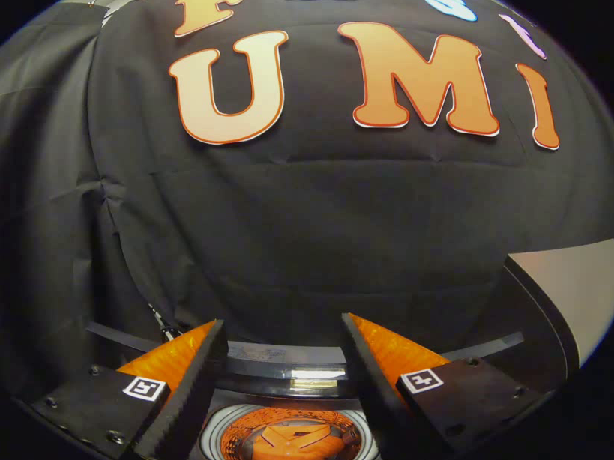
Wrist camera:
greater camera distance (the point at (x=350, y=250), the point at (x=417, y=103))	the point at (x=350, y=250)
distance camera to the point at (x=228, y=158)	20.7 inches
measured depth of the point at (x=346, y=72)	15.6 inches
